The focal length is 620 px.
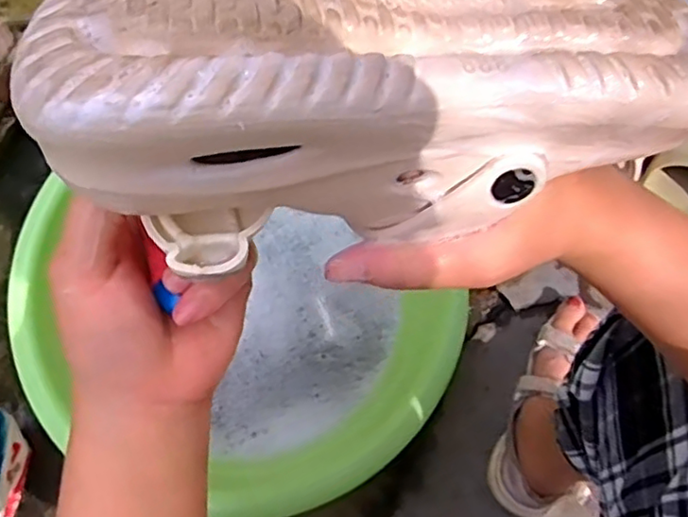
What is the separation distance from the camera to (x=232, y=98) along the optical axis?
148 mm

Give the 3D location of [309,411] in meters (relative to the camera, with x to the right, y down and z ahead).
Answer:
(-0.041, 0.167, 0.723)

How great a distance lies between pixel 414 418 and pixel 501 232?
1.343 feet

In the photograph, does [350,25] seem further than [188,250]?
No

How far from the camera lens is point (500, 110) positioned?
18.4 cm

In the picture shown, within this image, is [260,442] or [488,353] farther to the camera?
[488,353]

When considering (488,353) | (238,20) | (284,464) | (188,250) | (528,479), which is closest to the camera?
(238,20)

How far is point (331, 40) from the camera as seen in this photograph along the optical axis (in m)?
0.170

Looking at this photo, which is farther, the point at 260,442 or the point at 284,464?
the point at 260,442

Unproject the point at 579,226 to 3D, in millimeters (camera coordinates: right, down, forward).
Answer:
(94, -14, 253)

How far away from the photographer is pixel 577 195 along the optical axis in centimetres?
24.8

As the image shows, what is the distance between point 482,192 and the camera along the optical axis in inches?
8.21

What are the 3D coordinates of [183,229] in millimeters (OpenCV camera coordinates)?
(-57, -11, 214)

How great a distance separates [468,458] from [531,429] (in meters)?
0.104

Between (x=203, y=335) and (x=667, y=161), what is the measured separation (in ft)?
2.584

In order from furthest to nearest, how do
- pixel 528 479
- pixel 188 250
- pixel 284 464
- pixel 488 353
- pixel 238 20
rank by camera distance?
pixel 488 353 → pixel 528 479 → pixel 284 464 → pixel 188 250 → pixel 238 20

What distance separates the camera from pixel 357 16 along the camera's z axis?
17.5 cm

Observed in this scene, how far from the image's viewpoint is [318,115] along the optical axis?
0.519ft

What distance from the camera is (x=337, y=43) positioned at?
0.171 metres

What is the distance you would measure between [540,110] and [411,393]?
1.529 ft

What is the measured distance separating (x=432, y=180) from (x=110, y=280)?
0.118 metres

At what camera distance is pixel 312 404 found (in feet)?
2.384

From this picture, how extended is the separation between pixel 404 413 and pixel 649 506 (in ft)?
0.804
